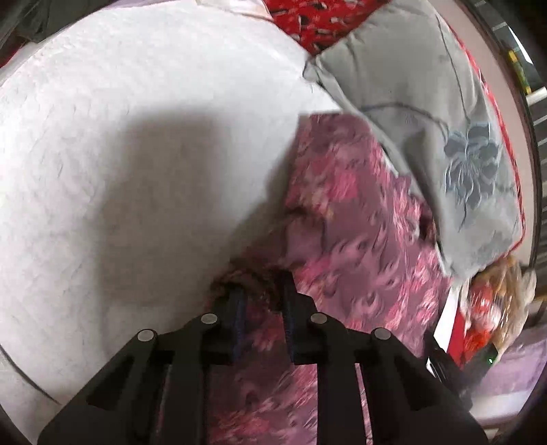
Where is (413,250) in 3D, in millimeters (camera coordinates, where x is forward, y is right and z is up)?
(223, 192, -33)

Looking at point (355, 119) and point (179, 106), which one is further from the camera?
point (355, 119)

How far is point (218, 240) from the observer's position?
0.122m

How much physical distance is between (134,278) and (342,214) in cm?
13.1

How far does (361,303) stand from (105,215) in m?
0.179

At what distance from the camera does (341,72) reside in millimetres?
223

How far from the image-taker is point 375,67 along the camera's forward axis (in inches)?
7.71

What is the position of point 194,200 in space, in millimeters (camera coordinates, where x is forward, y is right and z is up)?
(119, -42, 14)

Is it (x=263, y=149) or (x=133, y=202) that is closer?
(x=133, y=202)

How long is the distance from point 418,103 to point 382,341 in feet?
1.000

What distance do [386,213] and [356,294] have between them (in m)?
0.071

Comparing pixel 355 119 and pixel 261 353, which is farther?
pixel 355 119

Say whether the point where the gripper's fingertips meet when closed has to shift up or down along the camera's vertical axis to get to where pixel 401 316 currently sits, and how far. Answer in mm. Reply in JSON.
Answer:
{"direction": "down", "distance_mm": 68}

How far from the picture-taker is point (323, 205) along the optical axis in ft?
0.433

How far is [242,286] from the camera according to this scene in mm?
106

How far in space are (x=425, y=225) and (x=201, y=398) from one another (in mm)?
360

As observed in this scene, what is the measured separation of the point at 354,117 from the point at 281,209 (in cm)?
11.1

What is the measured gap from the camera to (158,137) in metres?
0.114

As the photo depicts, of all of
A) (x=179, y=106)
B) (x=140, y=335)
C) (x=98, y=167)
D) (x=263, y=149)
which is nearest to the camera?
(x=140, y=335)

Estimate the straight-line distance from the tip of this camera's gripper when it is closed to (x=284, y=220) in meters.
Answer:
0.039

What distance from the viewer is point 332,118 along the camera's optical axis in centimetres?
16.8

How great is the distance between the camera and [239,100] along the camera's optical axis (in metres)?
0.155

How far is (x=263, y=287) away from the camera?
0.110 m

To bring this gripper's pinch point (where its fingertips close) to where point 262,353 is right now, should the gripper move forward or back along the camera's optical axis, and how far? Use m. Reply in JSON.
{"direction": "back", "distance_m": 0.023}

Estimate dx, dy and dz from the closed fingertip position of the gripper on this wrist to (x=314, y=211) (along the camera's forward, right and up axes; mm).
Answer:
(0, 31, 44)

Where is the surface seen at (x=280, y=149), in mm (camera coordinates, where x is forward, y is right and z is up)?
(164, 12, 62)

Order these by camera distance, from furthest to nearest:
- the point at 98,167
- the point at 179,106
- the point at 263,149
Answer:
the point at 263,149
the point at 179,106
the point at 98,167
